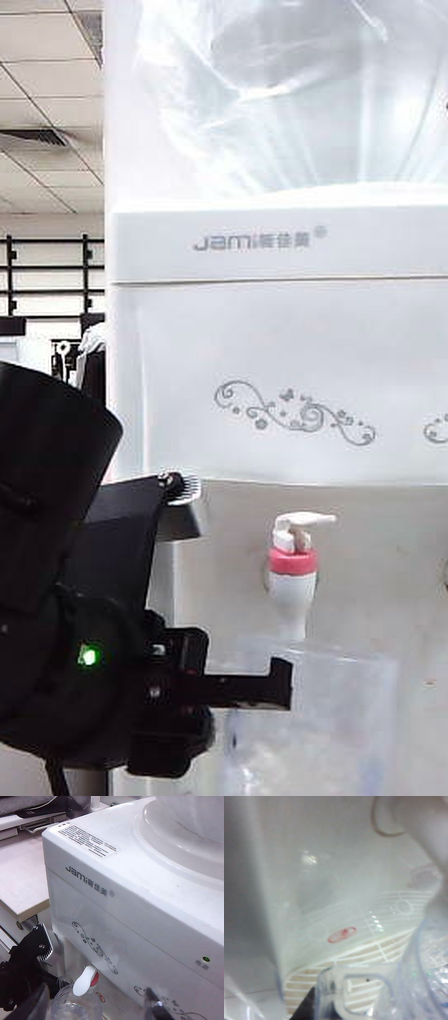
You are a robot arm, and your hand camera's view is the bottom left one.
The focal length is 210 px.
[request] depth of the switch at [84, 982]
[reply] Roughly 283 mm
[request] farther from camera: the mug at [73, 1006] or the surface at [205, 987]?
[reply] The mug at [73, 1006]
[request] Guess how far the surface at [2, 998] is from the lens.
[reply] Roughly 298 mm
